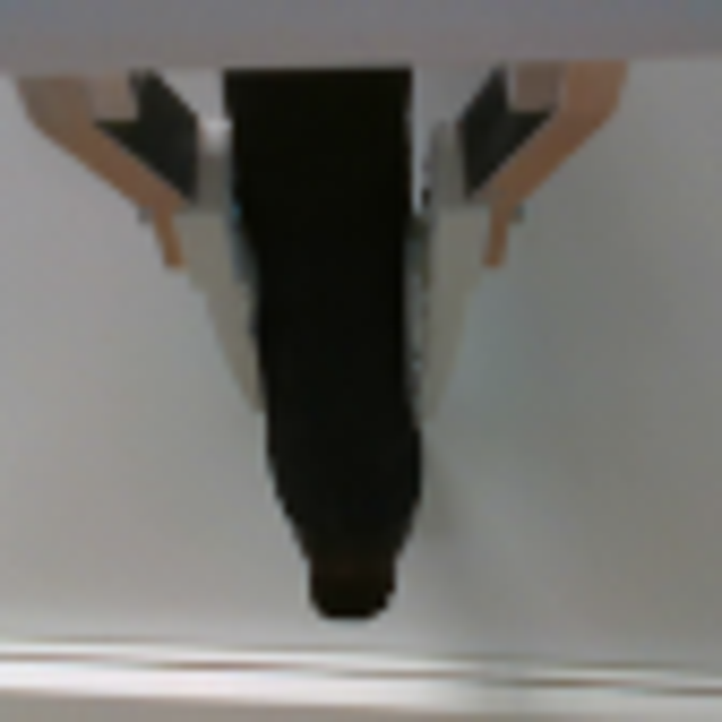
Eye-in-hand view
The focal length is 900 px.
The range from the camera to the spot at pixel (x=683, y=210) is 251 millimetres.
The spot at pixel (x=657, y=305) lies at roughly 259 millimetres from the camera.
The camera is separated from the spot at pixel (x=640, y=244) by 253 millimetres.
The direct distance between the spot at pixel (x=537, y=296) and the spot at pixel (x=623, y=193) works out to 36 millimetres.
The spot at pixel (x=623, y=193) is at a depth of 246 millimetres.
The photo places the spot at pixel (x=537, y=296) at a depth of 254 millimetres.
The spot at pixel (x=545, y=236) has a depth from the camera of 248 millimetres.
